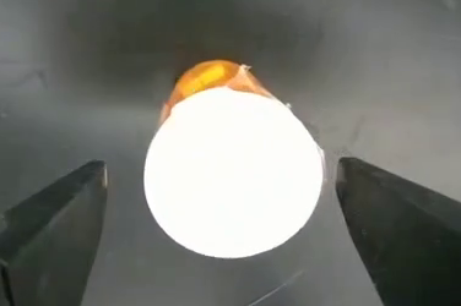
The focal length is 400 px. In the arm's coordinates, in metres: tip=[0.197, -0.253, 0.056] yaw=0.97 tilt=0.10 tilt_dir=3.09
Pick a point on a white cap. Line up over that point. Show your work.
White cap: pixel (234, 175)
Going straight down, the gripper lands at: (231, 177)
Offset right in the picture ≈ 0.000 m
Offset up in the picture ≈ 0.004 m
Picture right, in the arm's axes = (cos(yaw), sin(yaw)) = (cos(0.97), sin(0.97)) = (0.565, 0.825)
Picture up, in the arm's axes = (-sin(yaw), cos(yaw)) = (-0.825, 0.565)
Move = offset right × picture right + offset up × picture up = 0.000 × (0.565, 0.825) + 0.004 × (-0.825, 0.565) = (-0.003, 0.002) m
Goal = tip + move = (0.197, -0.253) + (-0.003, 0.002) = (0.194, -0.251) m
Length of the move = √((-0.003)² + 0.002²) = 0.004 m
Lined up before the move (within 0.02 m)? 0.004 < 0.02, so yes
